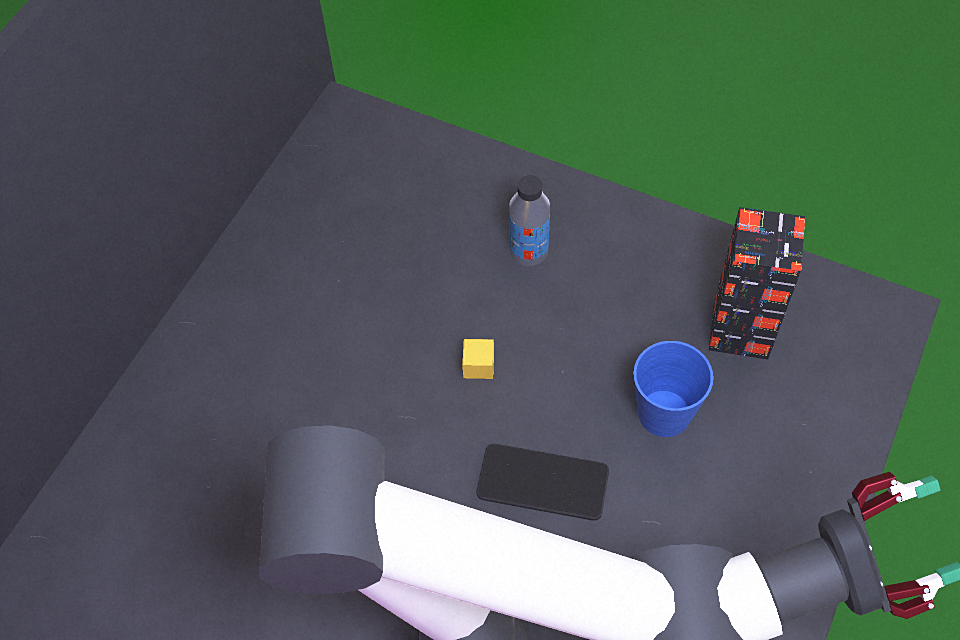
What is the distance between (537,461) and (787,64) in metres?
1.789

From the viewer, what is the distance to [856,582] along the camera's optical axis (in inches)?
38.29

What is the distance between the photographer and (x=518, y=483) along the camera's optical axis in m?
1.394

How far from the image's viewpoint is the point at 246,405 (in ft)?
4.807

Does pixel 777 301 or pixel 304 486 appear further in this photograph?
pixel 777 301

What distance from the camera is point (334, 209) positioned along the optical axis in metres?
1.612

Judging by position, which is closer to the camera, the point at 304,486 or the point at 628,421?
the point at 304,486

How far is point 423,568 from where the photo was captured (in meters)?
0.914

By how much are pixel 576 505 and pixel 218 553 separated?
41.4 centimetres

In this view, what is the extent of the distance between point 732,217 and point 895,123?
479 millimetres

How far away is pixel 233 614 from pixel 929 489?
2.483 feet

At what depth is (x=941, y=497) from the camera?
230.3 cm

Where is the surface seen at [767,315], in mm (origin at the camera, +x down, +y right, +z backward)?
(-5, 334, -1391)

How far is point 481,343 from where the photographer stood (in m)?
1.458

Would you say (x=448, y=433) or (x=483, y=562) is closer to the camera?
(x=483, y=562)

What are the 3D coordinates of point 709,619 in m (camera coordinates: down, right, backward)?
(0.239, 0.183, -0.955)

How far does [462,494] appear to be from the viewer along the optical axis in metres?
1.398
